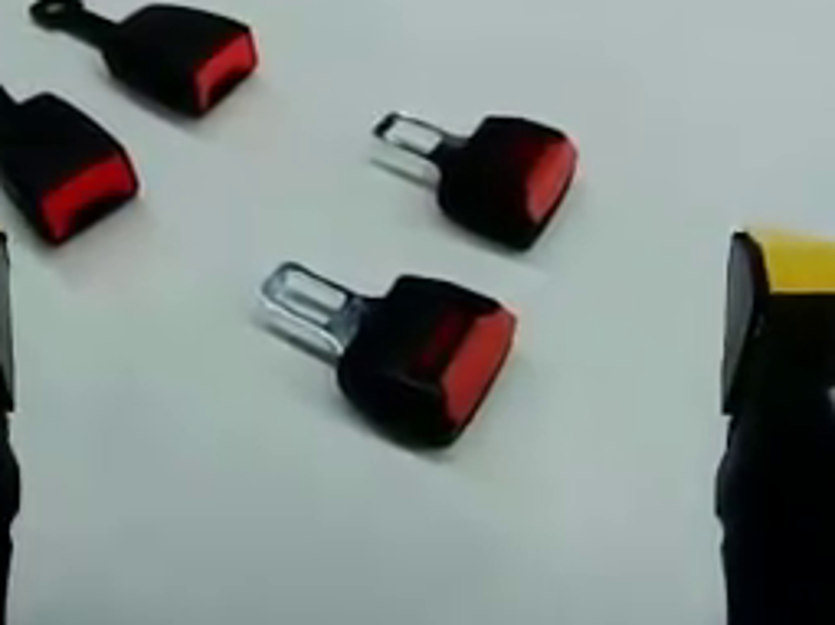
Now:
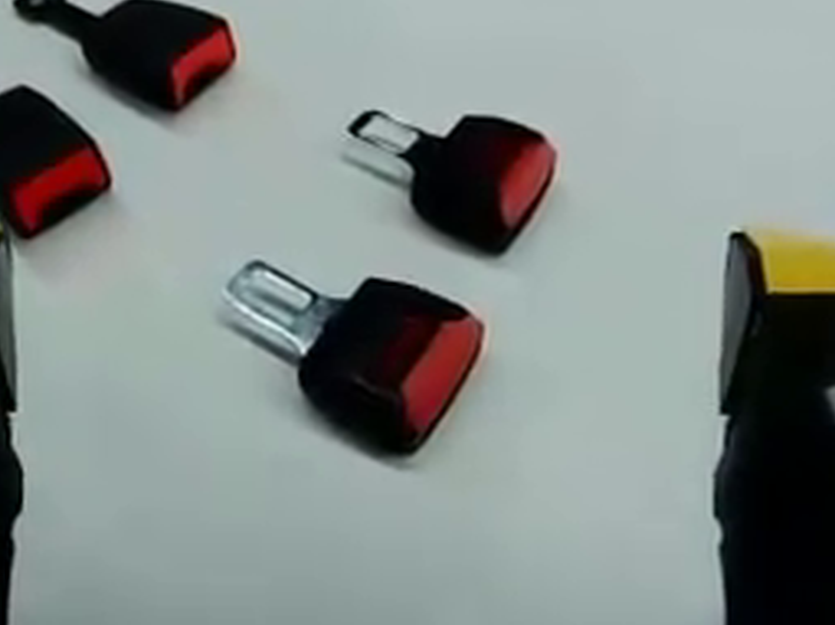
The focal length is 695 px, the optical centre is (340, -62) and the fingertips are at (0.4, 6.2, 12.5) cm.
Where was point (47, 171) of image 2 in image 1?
[75, 178]
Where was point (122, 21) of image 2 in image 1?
[142, 27]
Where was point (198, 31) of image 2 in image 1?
[220, 36]
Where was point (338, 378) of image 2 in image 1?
[378, 375]
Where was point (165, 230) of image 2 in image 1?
[194, 234]
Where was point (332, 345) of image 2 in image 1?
[369, 342]
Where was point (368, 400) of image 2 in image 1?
[408, 395]
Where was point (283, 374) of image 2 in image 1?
[320, 373]
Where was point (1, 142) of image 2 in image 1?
[26, 149]
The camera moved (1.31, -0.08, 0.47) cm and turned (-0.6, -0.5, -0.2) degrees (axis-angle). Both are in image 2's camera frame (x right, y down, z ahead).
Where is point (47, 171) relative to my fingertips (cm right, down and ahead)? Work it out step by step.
In image 1: (75, 178)
Lens distortion: too large to triangulate
Depth by eye ≈ 25.8 cm
Right of the camera ≈ -12.2 cm
Down from the camera ≈ 9.7 cm
From the fingertips = (right, down, depth) − fingertips = (-12.2, 9.7, 25.8) − (0.4, 6.2, 12.5) = (-12.6, 3.5, 13.3) cm
Would closing now pinch that exact spot? no
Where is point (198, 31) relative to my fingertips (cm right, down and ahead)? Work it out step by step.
In image 1: (220, 36)
Lens distortion: small
With the camera's turn undone = (220, 36) rotated by (0.6, 0.5, 0.2) degrees = (226, 28)
Disparity in x = 226 − 198 = 28 px
Pixels from centre = 226 − 340 = -114 px
Depth = (focal length × move right − pixels from centre × move ahead) / disparity = (695 × 1.31 − (-114) × 0.47) / 28 = (910.45 − (-53.58)) / 28 = 964.03 / 28 = 34.4 cm
Right of the camera ≈ -7.2 cm
Down from the camera ≈ 4.7 cm
From the fingertips = (right, down, depth) − fingertips = (-7.2, 4.7, 34.4) − (0.4, 6.2, 12.5) = (-7.6, -1.5, 21.9) cm
Would closing now pinch that exact spot? no
